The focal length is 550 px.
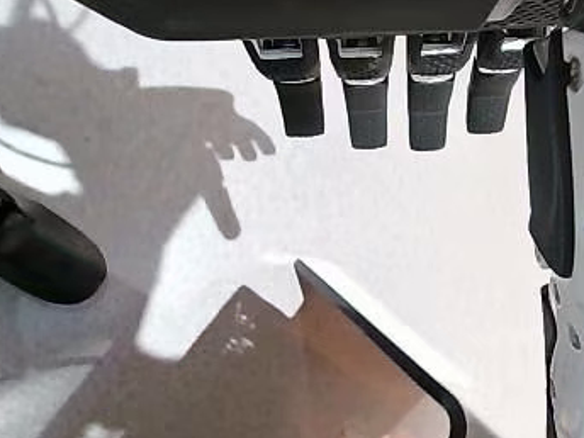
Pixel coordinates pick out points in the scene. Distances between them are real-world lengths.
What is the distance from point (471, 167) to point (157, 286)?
1.142ft

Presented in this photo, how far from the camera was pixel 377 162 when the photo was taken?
1.816 feet

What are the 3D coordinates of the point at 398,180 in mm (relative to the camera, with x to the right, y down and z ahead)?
(111, -40, 562)

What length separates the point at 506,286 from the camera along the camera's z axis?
61.9cm

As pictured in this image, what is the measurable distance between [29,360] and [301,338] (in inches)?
8.38

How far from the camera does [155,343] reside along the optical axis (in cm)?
48.6

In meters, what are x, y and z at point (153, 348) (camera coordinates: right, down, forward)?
(-0.109, 0.105, 0.485)

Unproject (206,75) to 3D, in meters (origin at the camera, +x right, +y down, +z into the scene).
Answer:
(-0.073, -0.125, 0.490)

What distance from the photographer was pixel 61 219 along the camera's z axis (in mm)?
449

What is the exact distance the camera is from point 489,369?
24.03 inches

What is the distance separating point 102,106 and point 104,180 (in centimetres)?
5.9

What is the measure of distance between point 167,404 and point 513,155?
0.446m

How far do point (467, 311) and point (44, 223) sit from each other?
418 mm

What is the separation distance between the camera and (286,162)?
0.519m

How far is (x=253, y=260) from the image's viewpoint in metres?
0.513

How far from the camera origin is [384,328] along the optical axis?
1.843 feet

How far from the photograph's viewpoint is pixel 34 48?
0.447 m

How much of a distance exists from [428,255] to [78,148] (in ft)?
1.130
